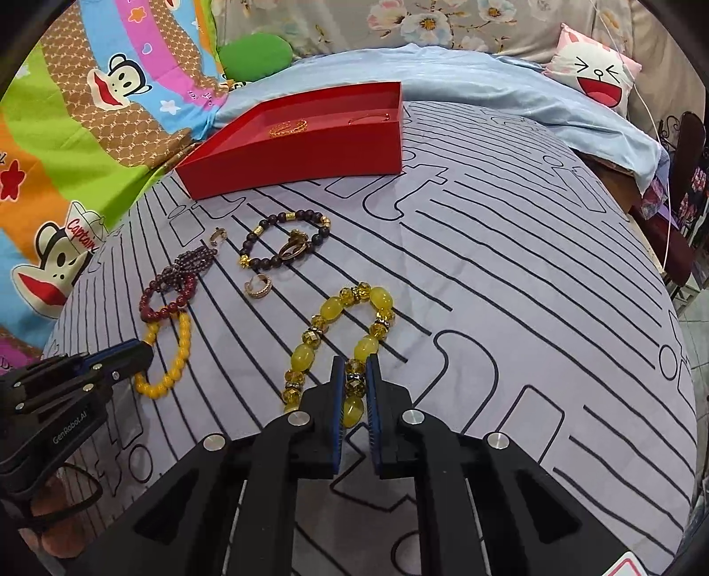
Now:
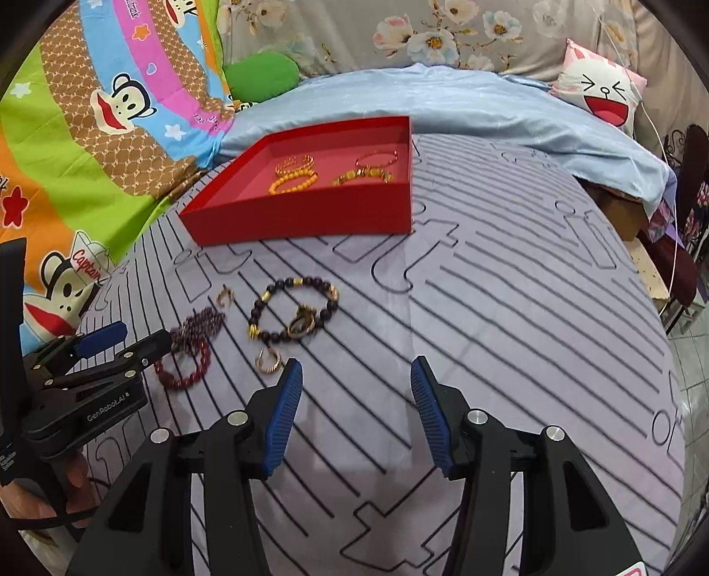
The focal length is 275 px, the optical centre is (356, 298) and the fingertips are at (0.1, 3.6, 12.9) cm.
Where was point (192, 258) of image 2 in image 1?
[187, 211]
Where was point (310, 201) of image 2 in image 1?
[303, 144]
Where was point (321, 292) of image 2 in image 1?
[312, 224]
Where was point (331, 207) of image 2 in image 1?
[323, 149]
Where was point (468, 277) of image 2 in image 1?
[458, 208]
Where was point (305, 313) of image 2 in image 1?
[296, 238]
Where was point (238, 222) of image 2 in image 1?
[233, 170]
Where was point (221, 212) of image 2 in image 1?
[217, 160]
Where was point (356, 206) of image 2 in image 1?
[347, 146]
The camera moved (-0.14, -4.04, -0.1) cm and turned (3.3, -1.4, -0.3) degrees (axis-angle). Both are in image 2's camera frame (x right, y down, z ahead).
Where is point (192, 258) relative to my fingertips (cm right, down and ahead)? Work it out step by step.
Match in image 1: (187, 211)
Lens distortion: too large to triangulate
Depth ≈ 26.8 cm
Right of the camera ≈ -18.4 cm
Down from the camera ≈ -4.4 cm
From the fingertips = (right, down, depth) - fingertips = (-18.4, -4.4, 26.8) - (0.1, 3.6, 12.9) = (-18.5, -8.0, 13.9) cm
Between the fingers? no
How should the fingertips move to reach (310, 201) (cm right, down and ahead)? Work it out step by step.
Match in image 1: (303, 144)
Lens distortion: too large to triangulate
Depth ≈ 21.4 cm
Right of the camera ≈ -3.8 cm
Down from the camera ≈ -8.0 cm
From the fingertips = (right, down, depth) - fingertips = (-3.8, -8.0, 21.4) - (0.1, 3.6, 12.9) = (-3.9, -11.6, 8.5) cm
Between the fingers? no
